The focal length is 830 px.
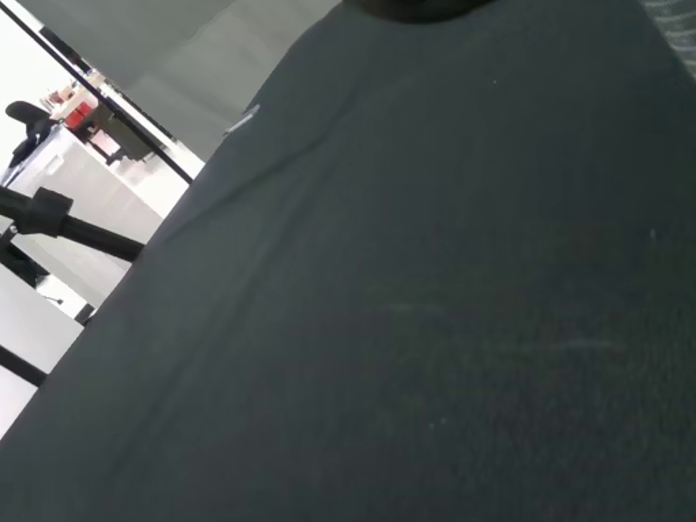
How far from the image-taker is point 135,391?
455 mm

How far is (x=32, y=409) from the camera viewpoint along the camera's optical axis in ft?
1.93

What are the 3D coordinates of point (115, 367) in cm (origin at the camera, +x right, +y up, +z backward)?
(-14.4, -6.6, -51.7)

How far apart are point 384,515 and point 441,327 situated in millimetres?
71

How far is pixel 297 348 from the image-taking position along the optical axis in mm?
346

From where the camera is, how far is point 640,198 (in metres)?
0.25

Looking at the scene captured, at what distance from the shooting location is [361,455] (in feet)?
0.84

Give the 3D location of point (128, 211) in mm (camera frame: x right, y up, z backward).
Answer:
(-713, 159, -2741)

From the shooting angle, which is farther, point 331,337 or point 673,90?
point 331,337

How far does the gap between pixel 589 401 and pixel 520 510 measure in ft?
0.10

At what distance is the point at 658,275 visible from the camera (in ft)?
0.71

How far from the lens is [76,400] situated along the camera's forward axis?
52.5 cm

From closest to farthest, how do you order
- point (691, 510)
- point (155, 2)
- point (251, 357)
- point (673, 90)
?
point (691, 510) → point (673, 90) → point (251, 357) → point (155, 2)

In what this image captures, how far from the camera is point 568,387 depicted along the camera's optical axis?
21.1 cm

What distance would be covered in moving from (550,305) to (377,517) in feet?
0.26

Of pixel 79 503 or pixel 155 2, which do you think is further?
pixel 155 2

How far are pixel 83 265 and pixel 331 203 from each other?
2.54 metres

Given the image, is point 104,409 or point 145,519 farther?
point 104,409

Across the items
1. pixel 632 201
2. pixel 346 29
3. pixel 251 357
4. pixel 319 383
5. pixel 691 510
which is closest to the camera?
pixel 691 510

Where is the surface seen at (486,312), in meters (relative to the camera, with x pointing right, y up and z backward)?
(0.044, -0.016, -0.263)

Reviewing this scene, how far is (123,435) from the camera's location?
419mm

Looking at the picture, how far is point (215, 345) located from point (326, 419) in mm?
143

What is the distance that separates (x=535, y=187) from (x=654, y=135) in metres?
0.05
